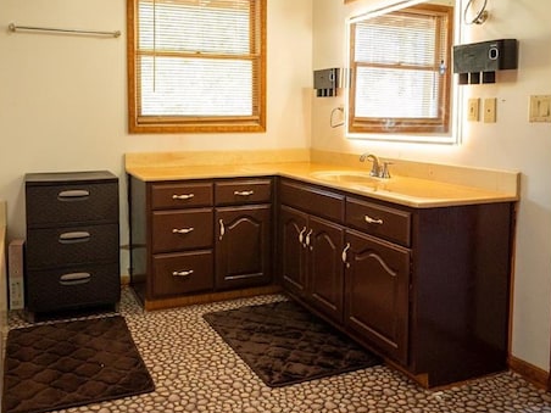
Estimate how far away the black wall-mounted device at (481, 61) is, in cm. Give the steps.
Edges: (452, 65), (518, 59)
Actual size ≈ 29.7 cm
Size in the image = √((518 - 452)² + (65 - 59)²) = 66 px
Focal length ≈ 580 px
Distance = focal length × actual size / size in the image = 580 × 29.7 / 66 = 261.0 cm
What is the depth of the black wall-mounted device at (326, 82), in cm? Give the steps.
Edges: (327, 68), (327, 97)
Actual size ≈ 19.3 cm
Size in the image = 97 - 68 = 29 px
Distance = focal length × actual size / size in the image = 580 × 19.3 / 29 = 386.0 cm
